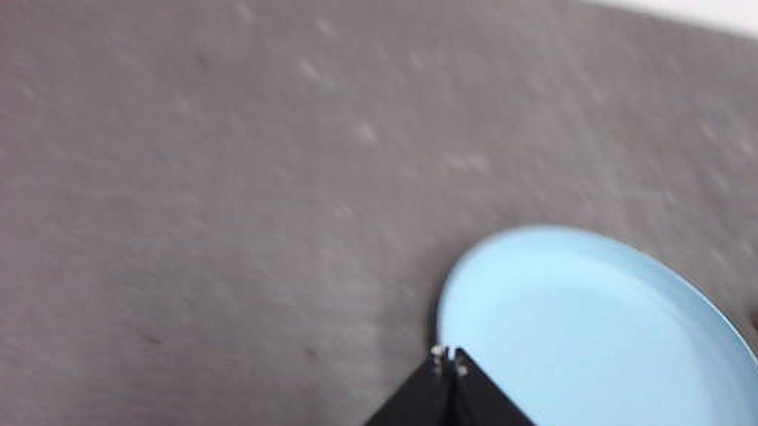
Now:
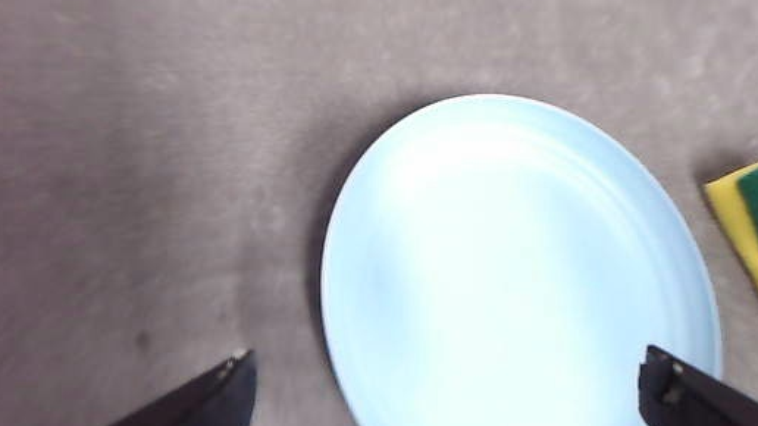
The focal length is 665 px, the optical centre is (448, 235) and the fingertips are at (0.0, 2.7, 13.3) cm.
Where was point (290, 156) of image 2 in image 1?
[419, 261]
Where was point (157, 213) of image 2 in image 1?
[328, 283]
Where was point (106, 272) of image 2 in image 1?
[292, 310]
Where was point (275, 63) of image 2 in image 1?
[414, 210]
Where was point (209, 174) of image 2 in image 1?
[364, 265]
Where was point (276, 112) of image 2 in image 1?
[412, 236]
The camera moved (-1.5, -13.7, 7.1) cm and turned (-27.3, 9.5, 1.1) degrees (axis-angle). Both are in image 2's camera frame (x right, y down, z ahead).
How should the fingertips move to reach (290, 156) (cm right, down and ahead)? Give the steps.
In image 1: (419, 261)
Lens distortion: small
Without the rotation = (419, 261) rotated by (27.3, -9.5, -1.1) degrees = (293, -78)
Disparity in y = -78 - 156 = -234 px
Pixels from centre = -78 - 235 = -313 px
Depth = (focal length * move down - pixels from centre * move ahead) / disparity = (665 * (-13.7) - (-313) * 7.1) / (-234) = (-9110.5 - (-2222.3)) / (-234) = -6888.2 / (-234) = 29.4 cm
Right of the camera = (x - centre x) * depth / focal length = (290 - 448) * 29.4 / 665 = -7.0 cm
Down from the camera = (y - centre y) * depth / focal length = (156 - 235) * 29.4 / 665 = -3.5 cm
From the fingertips = (right, down, depth) - fingertips = (-7.0, -3.5, 29.4) - (0.0, 2.7, 13.3) = (-7.0, -6.2, 16.1) cm
Between the fingers? no
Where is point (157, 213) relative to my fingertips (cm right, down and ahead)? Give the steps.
In image 1: (328, 283)
Lens distortion: small
Without the rotation = (328, 283) rotated by (27.3, -9.5, -1.1) degrees = (189, -52)
Disparity in y = -52 - 213 = -265 px
Pixels from centre = -52 - 235 = -287 px
Depth = (focal length * move down - pixels from centre * move ahead) / disparity = (665 * (-13.7) - (-287) * 7.1) / (-265) = (-9110.5 - (-2037.7)) / (-265) = -7072.8 / (-265) = 26.7 cm
Right of the camera = (x - centre x) * depth / focal length = (157 - 448) * 26.7 / 665 = -11.7 cm
Down from the camera = (y - centre y) * depth / focal length = (213 - 235) * 26.7 / 665 = -0.9 cm
From the fingertips = (right, down, depth) - fingertips = (-11.7, -0.9, 26.7) - (0.0, 2.7, 13.3) = (-11.7, -3.6, 13.4) cm
Between the fingers? no
